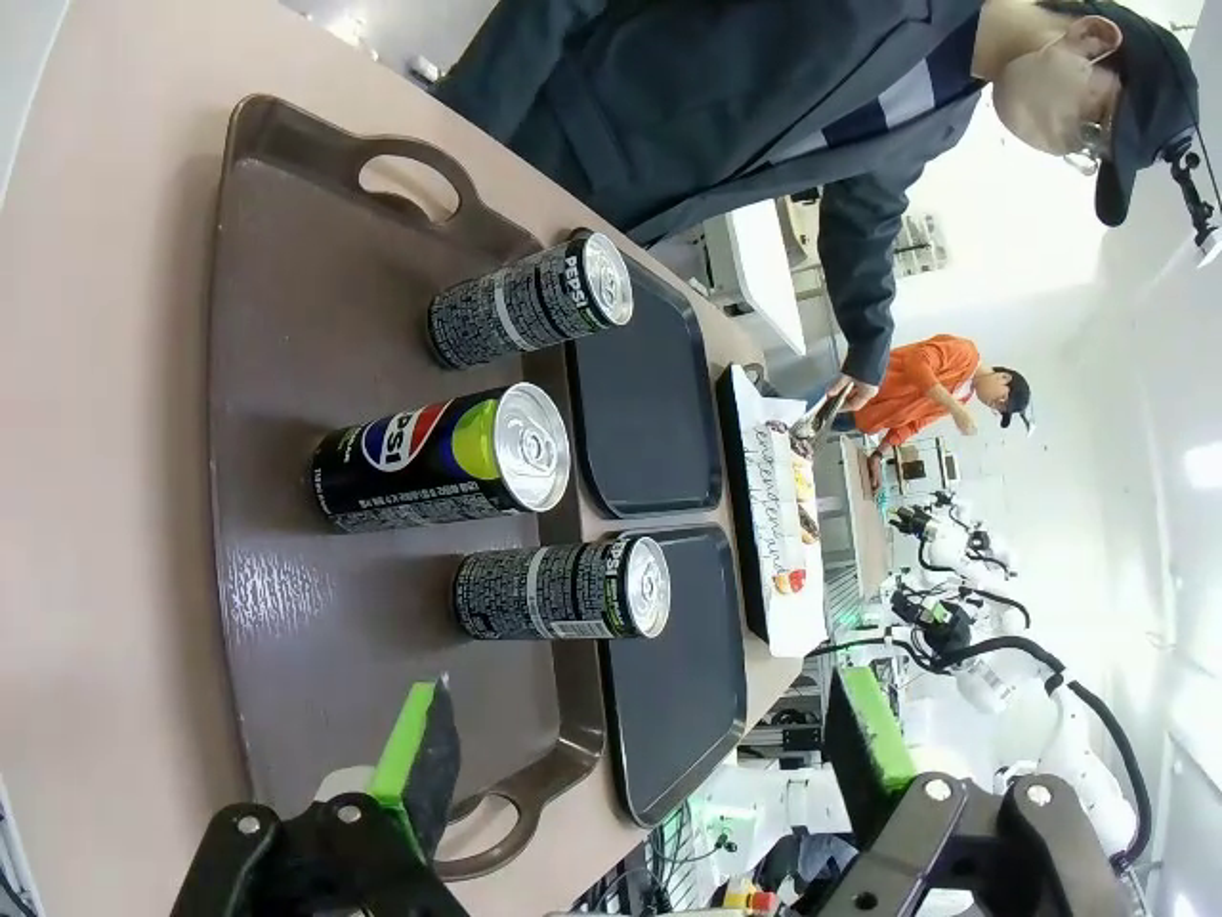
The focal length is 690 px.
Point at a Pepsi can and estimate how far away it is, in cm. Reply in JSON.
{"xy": [442, 461], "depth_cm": 26.1}
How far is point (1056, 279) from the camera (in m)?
3.467
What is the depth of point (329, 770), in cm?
29.0
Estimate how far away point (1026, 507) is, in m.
3.656
